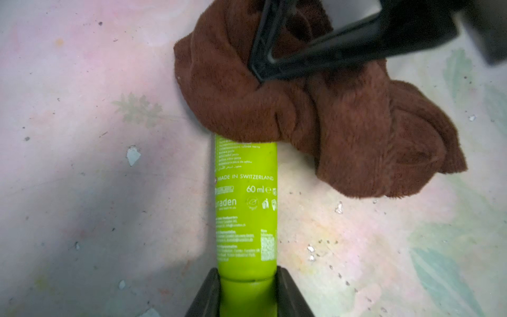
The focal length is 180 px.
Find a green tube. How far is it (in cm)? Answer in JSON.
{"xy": [245, 162], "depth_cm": 8.9}
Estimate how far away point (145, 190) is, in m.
0.114
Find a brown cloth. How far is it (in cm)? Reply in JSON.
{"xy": [379, 138], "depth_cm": 8.2}
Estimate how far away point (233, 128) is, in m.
0.091
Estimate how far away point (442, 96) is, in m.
0.125
